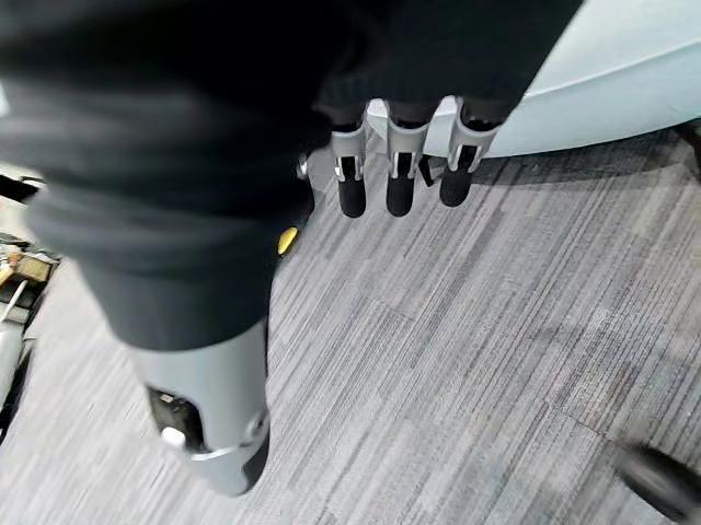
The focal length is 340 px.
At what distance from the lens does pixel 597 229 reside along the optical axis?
64.3cm

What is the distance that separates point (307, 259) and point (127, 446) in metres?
1.091

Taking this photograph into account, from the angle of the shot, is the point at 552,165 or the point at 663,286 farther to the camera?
the point at 552,165

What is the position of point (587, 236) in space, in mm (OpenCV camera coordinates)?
(472, -80, 648)

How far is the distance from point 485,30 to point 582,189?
80.4cm

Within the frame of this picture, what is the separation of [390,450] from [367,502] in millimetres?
112

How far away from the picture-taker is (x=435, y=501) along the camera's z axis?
62.4 cm

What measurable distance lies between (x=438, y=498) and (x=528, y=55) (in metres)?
0.730

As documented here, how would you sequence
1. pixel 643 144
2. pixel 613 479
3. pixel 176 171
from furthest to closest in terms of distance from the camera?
pixel 643 144 → pixel 613 479 → pixel 176 171

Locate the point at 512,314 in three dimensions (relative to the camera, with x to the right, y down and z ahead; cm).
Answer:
(34.4, 7.0, 67.4)

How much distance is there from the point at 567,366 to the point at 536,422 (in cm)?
10.9

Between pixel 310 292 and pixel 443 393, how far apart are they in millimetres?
520

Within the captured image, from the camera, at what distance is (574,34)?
1.343 feet

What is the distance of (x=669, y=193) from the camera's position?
593 mm

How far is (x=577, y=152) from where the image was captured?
724mm

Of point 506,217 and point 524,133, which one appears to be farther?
point 506,217

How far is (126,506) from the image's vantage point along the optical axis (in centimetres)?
123.0

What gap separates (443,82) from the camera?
60mm

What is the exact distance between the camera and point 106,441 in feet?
5.014

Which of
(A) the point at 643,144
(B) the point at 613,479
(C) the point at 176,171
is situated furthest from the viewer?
(A) the point at 643,144

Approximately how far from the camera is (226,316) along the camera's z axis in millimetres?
57

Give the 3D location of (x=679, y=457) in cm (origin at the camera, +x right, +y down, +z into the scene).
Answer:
(47.0, 24.6, 46.1)

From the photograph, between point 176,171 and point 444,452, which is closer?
point 176,171
